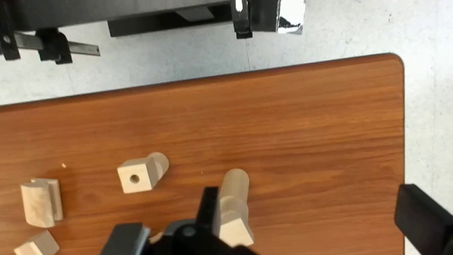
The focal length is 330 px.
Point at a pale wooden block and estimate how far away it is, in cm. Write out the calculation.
Pixel: (35, 191)
Opposite edges: (34, 181), (41, 226)
Apparent size = √((41 - 34)² + (226 - 181)²) = 46 px
Actual size ≈ 5.5 cm
Distance = focal length · actual size / apparent size = 330 · 5.5 / 46 = 39.5 cm
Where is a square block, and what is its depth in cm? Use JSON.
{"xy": [139, 175], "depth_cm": 33.9}
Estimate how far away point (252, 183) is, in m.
0.40
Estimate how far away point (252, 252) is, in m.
0.10
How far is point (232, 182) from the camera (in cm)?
36.9
